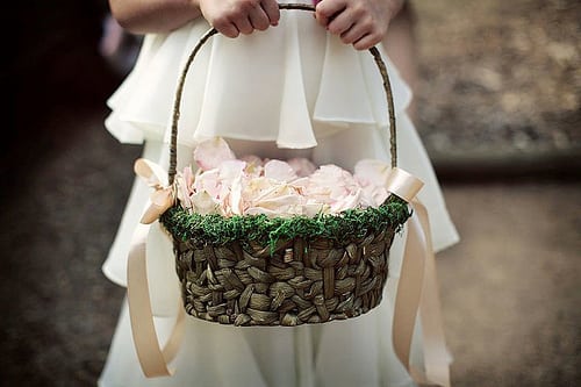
Ignore everything else; how wide is the satin ribbon bow @ (141, 284)? I need it in centimetres.
Answer: Approximately 5.6 centimetres
Please work out how wide the woven basket is. I need it in centimetres.
Answer: Approximately 19.8 centimetres
How far from the camera would you say the satin ribbon bow @ (141, 284) is? I need it in centimetres.
Answer: Approximately 122.5 centimetres
How far is the woven basket @ (284, 252) from the green moss trim @ (284, 226)? I need it in centimetres.
Answer: Approximately 2.9 centimetres
If you measured the flower petal pile with a tape, what would you get along its longest side? I need it in centimetres.
Answer: Approximately 20.0 centimetres
Longest side of the green moss trim — how long? I need it in centimetres.
Answer: Approximately 21.8 centimetres
